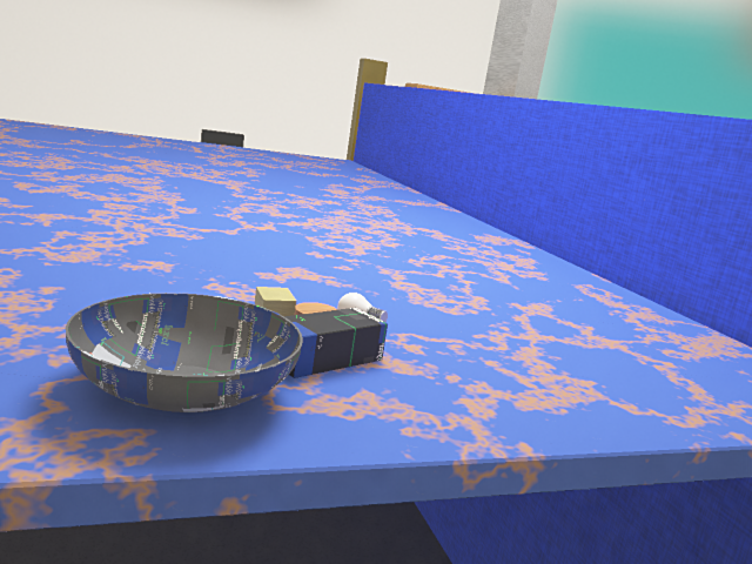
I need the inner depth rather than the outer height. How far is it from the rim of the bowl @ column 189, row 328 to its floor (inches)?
2 in
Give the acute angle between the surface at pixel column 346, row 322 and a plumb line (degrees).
90°
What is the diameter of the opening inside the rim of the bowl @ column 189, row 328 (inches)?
6 in
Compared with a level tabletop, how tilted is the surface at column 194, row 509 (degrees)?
90°
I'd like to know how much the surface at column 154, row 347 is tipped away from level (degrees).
32°
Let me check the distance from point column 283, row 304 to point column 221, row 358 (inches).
6 in
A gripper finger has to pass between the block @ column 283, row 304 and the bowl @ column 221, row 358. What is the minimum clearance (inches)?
4 in
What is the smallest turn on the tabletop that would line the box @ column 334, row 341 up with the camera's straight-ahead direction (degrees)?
46°
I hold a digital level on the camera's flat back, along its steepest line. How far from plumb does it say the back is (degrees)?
15°
